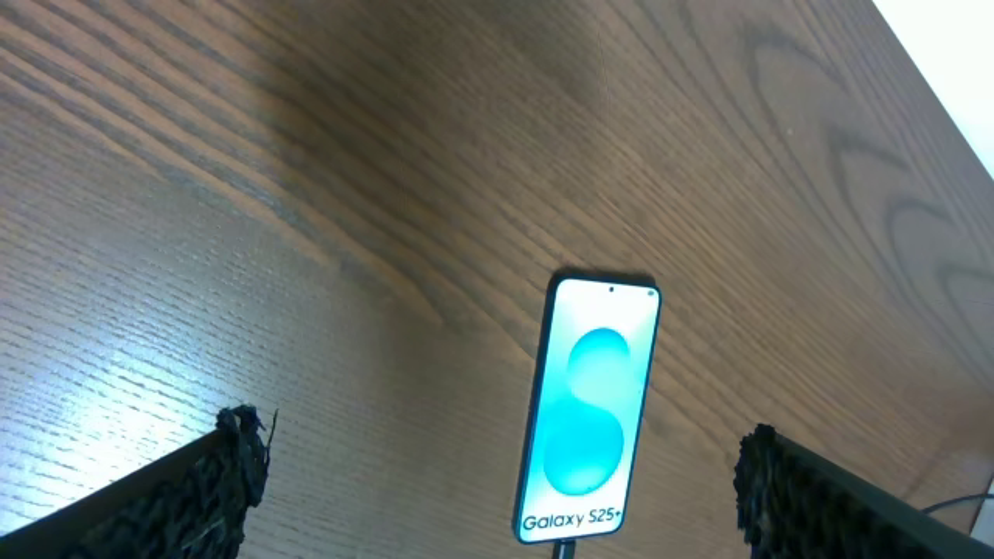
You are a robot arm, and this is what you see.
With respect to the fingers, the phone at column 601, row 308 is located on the right.
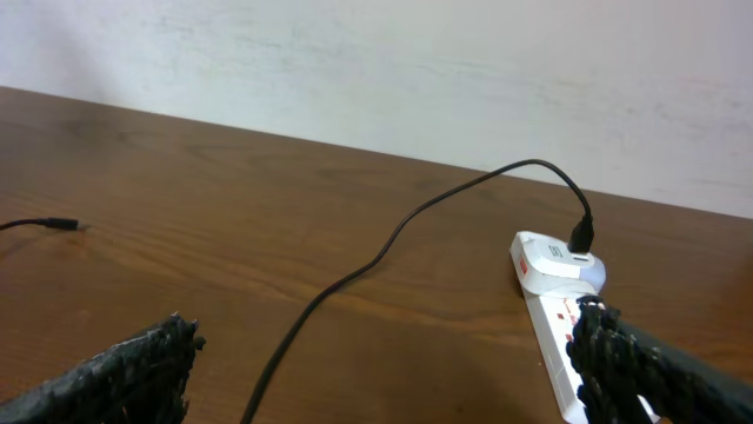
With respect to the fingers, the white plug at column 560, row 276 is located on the right.
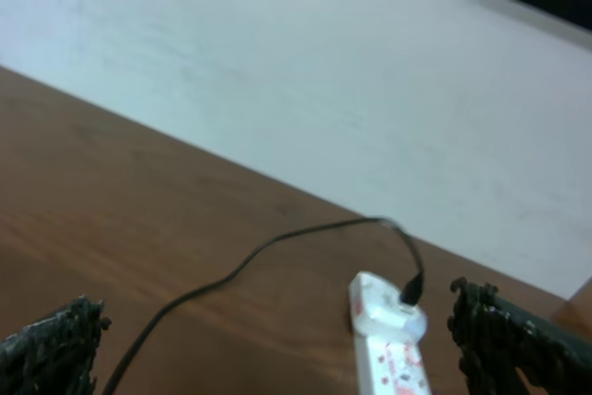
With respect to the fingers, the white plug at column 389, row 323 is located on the right.
